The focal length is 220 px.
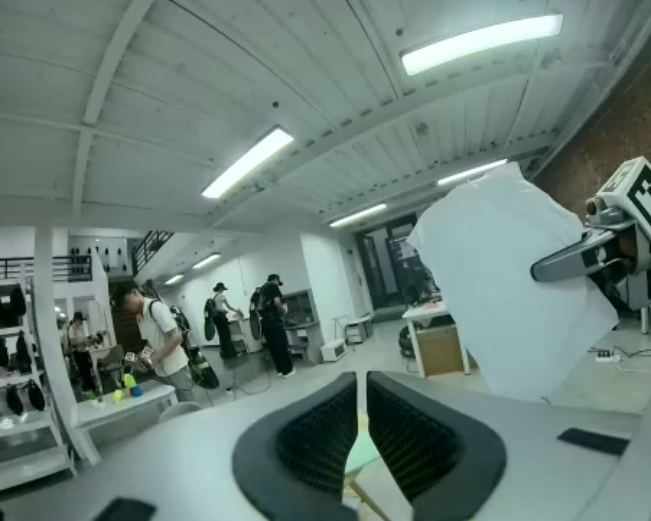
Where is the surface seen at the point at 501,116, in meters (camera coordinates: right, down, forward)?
(2.272, -1.984, 2.044)

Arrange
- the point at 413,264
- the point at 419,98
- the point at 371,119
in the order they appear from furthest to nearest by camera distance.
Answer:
the point at 413,264
the point at 371,119
the point at 419,98

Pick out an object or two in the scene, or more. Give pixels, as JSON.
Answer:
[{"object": "paper", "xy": [505, 277]}]

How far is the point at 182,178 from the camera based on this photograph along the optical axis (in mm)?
2360

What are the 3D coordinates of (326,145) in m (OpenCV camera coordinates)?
(-0.006, -1.275, 2.262)

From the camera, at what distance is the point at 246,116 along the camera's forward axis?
5.780ft

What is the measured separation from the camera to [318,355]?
362.3 centimetres

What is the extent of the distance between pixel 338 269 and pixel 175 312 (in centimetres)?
349.6

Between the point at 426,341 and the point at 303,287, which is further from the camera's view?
the point at 303,287

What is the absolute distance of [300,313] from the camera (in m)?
4.015

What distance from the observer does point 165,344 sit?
1507mm

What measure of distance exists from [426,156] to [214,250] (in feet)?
16.258

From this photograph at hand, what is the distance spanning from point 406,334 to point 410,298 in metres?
0.679

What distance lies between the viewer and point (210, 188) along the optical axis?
207.6 cm

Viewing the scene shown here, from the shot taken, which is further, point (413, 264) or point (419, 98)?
point (413, 264)

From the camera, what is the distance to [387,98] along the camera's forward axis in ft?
5.970

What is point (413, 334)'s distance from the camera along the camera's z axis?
2123 mm

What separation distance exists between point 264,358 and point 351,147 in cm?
388.7
